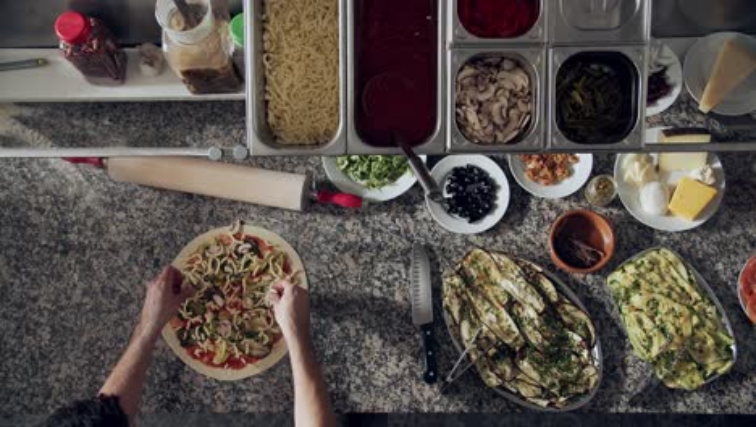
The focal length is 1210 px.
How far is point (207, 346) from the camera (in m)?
2.409
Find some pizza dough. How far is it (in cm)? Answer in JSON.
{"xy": [277, 345], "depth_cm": 241.3}
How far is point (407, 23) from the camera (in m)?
2.087
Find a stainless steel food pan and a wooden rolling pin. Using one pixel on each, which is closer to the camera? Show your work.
Stainless steel food pan: pixel (537, 93), depth ≈ 205.0 cm
Wooden rolling pin: pixel (220, 180), depth ≈ 239.0 cm
Depths: 205.0 < 239.0
Answer: stainless steel food pan
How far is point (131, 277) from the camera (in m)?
2.442
